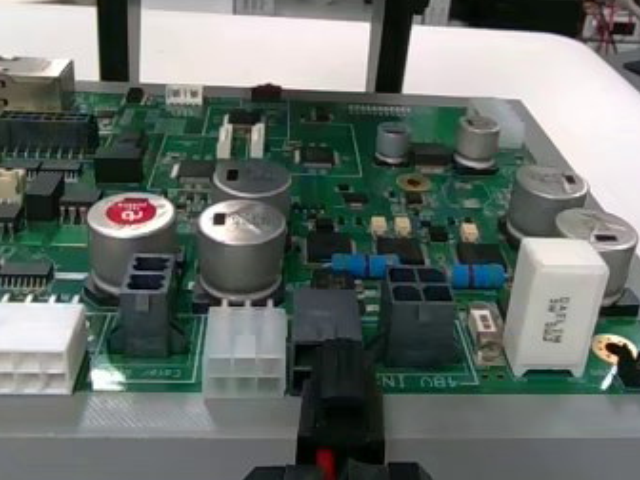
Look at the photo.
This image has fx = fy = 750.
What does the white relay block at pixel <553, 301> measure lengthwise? 2.5 cm
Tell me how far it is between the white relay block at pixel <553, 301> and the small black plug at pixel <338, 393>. 4.4 cm
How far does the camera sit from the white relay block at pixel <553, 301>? 13.3 cm
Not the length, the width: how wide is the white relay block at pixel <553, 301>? 1.6 cm
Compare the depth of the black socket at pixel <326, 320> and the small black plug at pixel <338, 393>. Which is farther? the black socket
